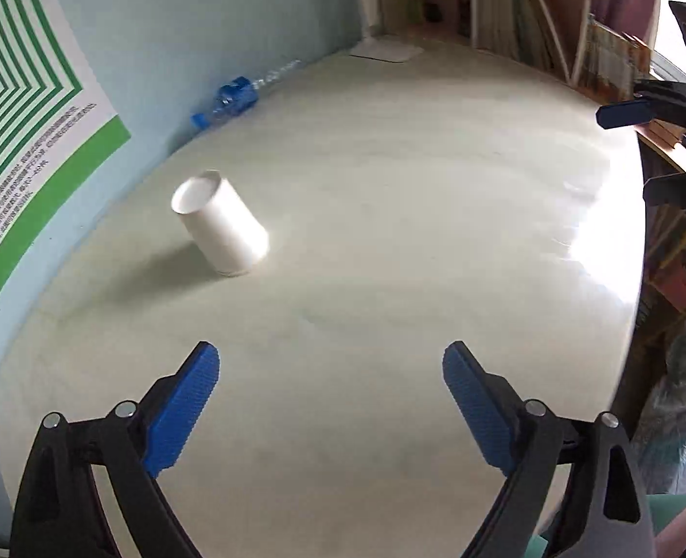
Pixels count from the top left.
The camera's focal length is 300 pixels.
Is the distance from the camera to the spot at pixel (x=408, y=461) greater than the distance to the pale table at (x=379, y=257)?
No
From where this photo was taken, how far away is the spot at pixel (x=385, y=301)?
24 cm
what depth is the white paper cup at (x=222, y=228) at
24 cm
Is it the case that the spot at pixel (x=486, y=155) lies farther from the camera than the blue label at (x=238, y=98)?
No
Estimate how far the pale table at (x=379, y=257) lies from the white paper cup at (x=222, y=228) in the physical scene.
14 cm
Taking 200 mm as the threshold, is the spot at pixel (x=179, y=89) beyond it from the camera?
Yes
